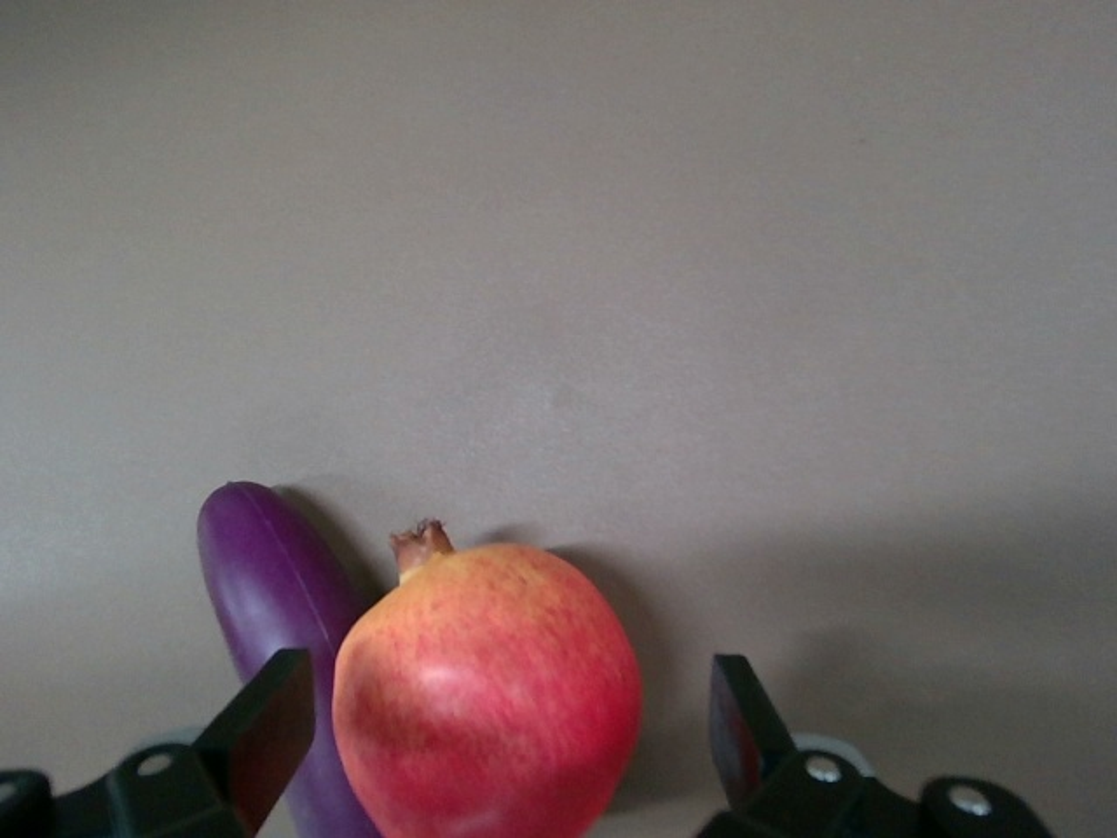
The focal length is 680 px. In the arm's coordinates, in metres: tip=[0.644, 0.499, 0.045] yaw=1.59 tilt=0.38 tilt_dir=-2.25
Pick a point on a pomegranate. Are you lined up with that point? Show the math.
Pomegranate: at (486, 681)
Spot straight below the gripper: (518, 667)
Gap right in the picture: about 0.001 m
Gap up in the picture: about 0.002 m
Picture right, in the arm's axes = (cos(yaw), sin(yaw)) = (cos(1.59), sin(1.59)) = (-0.019, 1.000)
Picture up, in the arm's axes = (-sin(yaw), cos(yaw)) = (-1.000, -0.019)
Move = gap right * picture right + gap up * picture up = 0.001 * (-0.019, 1.000) + 0.002 * (-1.000, -0.019) = (-0.002, 0.001) m
Target = tip + move = (0.644, 0.499) + (-0.002, 0.001) = (0.642, 0.500) m
Length of the move = sqrt((-0.002)^2 + 0.001^2) = 0.002 m
Lined up (within 0.02 m)? 0.002 < 0.02, so yes
